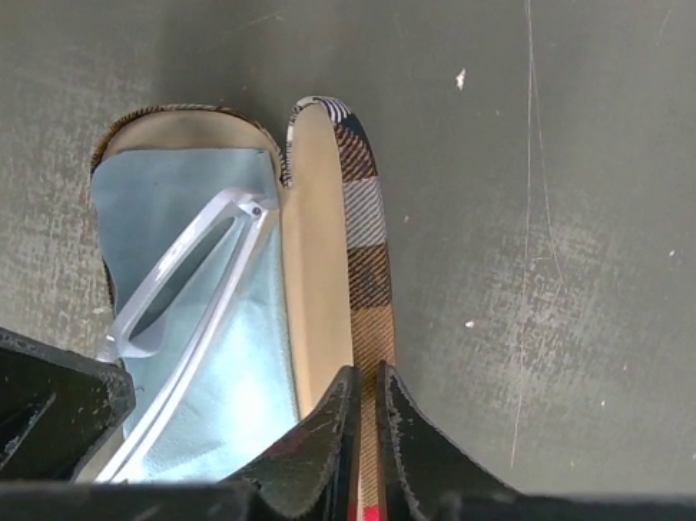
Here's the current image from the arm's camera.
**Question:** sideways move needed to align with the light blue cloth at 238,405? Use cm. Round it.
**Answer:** 5 to the left

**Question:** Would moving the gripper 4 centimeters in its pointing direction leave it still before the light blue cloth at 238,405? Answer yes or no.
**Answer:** No

